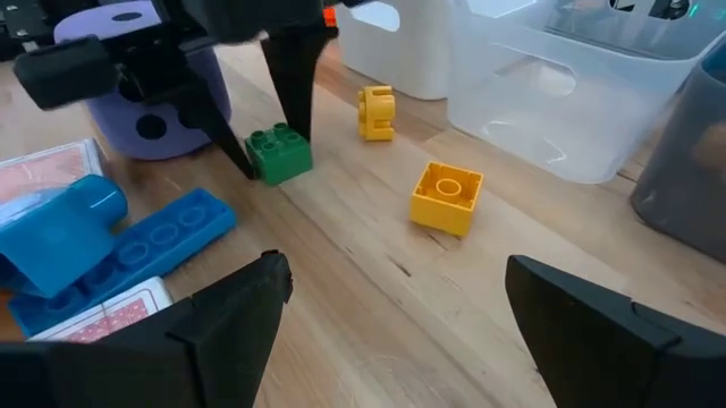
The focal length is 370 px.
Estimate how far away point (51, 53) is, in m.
0.15
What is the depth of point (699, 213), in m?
0.18
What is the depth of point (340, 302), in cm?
17.3
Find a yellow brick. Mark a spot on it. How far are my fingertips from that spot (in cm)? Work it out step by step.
Where the fingertips would meet: pixel (398, 268), depth ≈ 10.9 cm
Yellow brick: pixel (447, 197), depth ≈ 19.3 cm
Ahead = object depth - fingertip depth = 19.3 - 10.9 = 8.4 cm
Right of the fingertips ≈ 3.4 cm
Down from the fingertips ≈ -2.3 cm
Distance = √(ahead² + right² + down²) = √(8.4² + 3.4² + (-2.3)²) = 9.3 cm
